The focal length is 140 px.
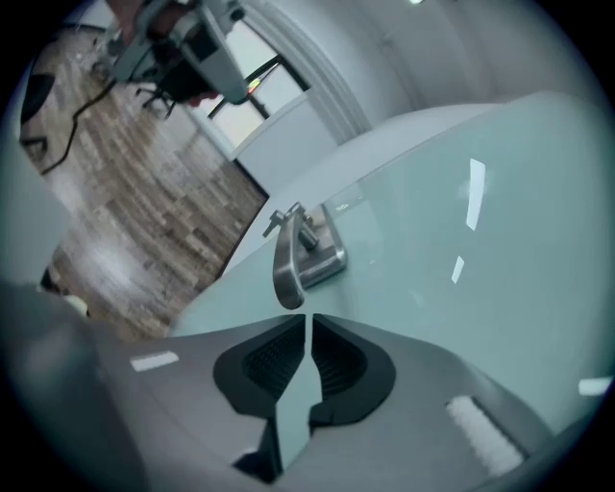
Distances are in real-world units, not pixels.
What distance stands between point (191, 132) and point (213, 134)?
0.376 meters

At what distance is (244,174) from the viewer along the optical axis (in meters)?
2.014

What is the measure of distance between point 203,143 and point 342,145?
6.185 feet

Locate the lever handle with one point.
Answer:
(286, 269)

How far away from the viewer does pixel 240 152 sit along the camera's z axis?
1840 millimetres

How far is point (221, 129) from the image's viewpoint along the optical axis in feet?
5.573

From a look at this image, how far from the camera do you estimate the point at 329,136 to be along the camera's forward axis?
1.762 m

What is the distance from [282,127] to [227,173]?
0.989m

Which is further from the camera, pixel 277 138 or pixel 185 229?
pixel 277 138

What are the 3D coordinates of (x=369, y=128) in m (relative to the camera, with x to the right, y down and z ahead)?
(0.757, -1.457, 1.469)

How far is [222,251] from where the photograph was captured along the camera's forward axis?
1139mm

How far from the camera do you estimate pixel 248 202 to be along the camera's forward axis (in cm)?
182.7

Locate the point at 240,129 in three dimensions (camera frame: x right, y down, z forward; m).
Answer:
(-1.038, -1.734, 1.739)

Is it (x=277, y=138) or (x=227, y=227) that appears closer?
(x=227, y=227)

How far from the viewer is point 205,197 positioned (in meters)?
1.216

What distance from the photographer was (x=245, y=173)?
2.015m

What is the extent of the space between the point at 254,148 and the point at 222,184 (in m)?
0.777
